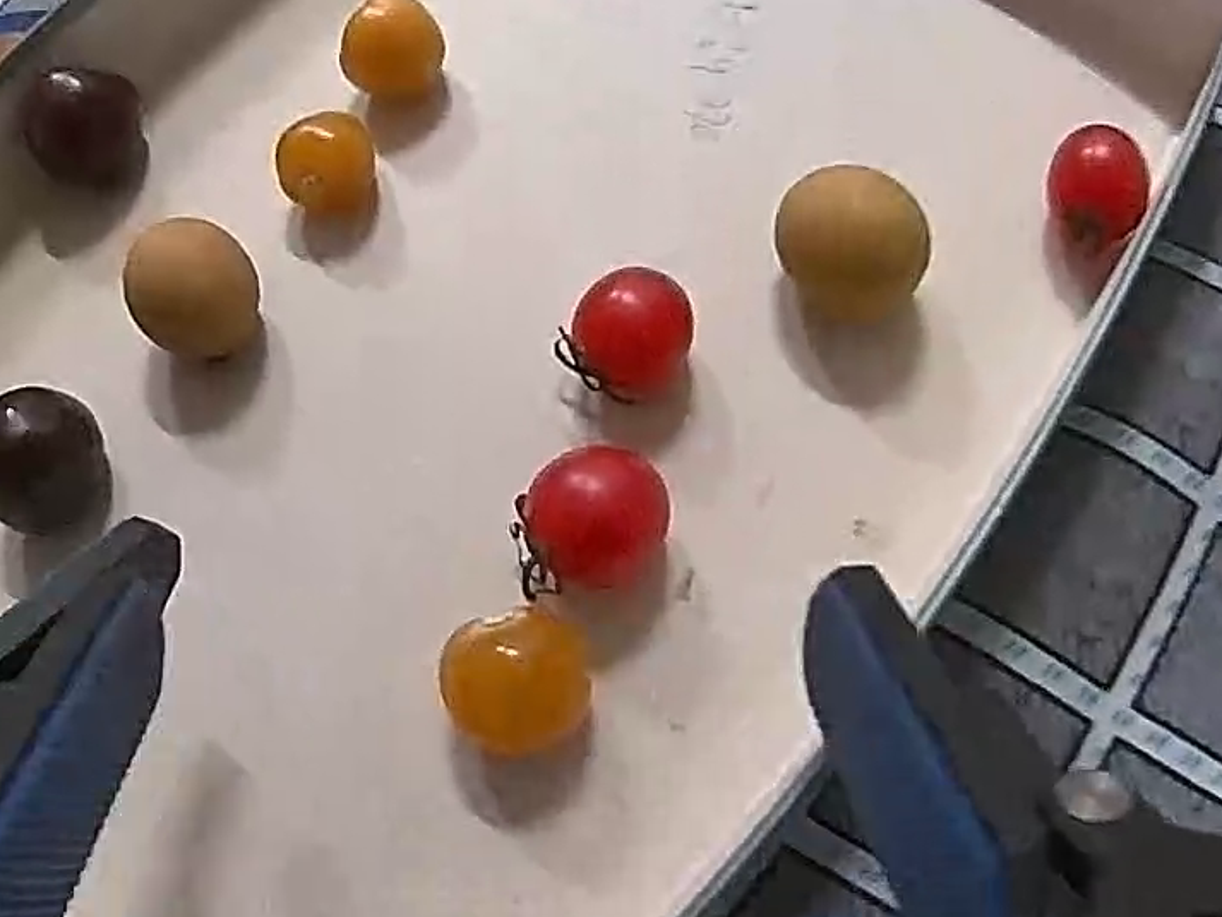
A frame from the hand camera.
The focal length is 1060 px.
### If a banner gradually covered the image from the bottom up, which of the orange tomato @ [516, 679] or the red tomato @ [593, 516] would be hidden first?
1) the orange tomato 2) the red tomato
1

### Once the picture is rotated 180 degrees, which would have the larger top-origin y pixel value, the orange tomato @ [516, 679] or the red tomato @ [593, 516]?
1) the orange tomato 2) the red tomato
2

